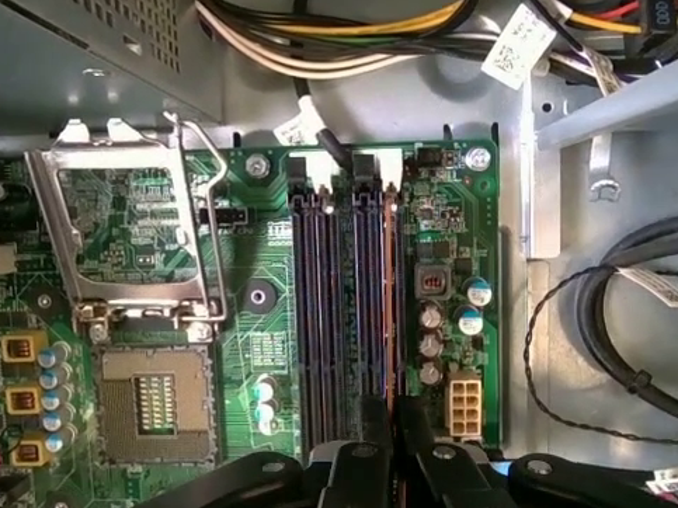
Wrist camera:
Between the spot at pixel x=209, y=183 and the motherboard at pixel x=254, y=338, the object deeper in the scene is the motherboard at pixel x=254, y=338.
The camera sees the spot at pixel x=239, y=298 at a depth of 18.7 centimetres.
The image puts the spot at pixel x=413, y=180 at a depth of 17.9 centimetres.
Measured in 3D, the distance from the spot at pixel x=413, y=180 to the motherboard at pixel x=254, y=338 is 7.5 centimetres.
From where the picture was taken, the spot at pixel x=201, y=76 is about 17.0 centimetres away.
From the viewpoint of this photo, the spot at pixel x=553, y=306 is 19.2 centimetres away.
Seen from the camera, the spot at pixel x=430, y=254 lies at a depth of 18.0 centimetres.
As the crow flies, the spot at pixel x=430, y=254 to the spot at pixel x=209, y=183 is 7.2 centimetres.
